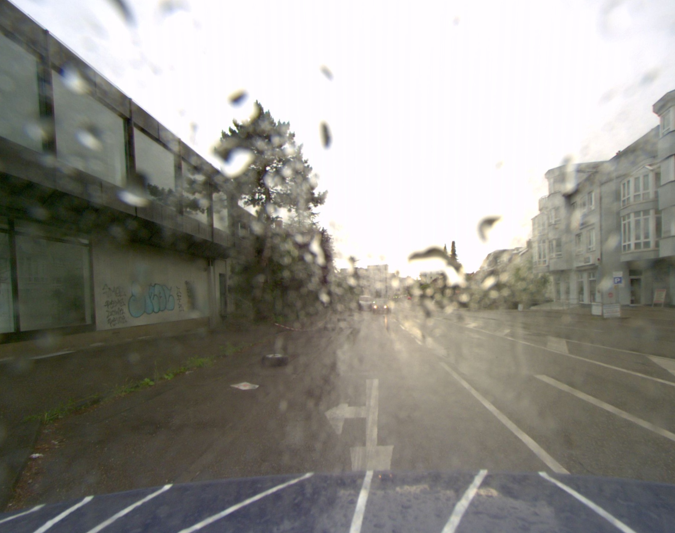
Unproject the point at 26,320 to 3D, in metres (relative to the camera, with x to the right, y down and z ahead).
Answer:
(-8.84, 1.63, 10.56)

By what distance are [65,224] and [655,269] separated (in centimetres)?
3052

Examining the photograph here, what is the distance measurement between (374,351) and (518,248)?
221 ft

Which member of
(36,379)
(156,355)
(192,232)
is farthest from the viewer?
(192,232)

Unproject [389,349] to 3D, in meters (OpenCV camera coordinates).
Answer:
(1.78, 2.76, 10.79)

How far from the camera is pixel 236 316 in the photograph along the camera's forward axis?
17260mm

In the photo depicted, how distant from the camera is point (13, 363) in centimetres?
836

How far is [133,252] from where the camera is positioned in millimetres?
12648

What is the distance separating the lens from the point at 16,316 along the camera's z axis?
8.59 meters

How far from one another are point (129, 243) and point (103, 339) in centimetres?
333

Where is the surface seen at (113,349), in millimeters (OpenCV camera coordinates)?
(-6811, 2610, 10933)

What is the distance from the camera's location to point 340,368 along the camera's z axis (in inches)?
318

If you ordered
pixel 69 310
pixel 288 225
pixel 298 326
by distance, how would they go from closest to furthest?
pixel 69 310
pixel 298 326
pixel 288 225

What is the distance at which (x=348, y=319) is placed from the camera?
1040 inches

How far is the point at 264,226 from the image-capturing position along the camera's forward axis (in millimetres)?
22107

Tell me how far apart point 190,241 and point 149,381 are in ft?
27.1

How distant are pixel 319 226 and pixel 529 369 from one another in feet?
105

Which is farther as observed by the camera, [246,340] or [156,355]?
[246,340]

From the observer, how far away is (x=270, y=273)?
22.4m

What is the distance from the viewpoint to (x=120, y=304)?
11794 millimetres

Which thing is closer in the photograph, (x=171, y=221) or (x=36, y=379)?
(x=36, y=379)

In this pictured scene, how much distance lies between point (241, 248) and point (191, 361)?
43.8ft

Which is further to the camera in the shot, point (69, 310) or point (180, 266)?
point (180, 266)
